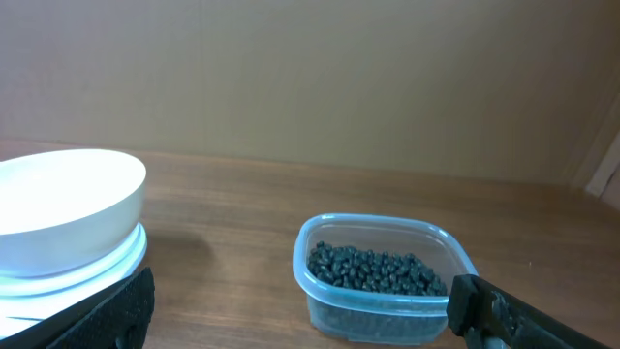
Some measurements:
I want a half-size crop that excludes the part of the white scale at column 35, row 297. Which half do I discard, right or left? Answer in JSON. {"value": "left"}
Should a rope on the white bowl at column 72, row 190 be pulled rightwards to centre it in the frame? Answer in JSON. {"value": "yes"}
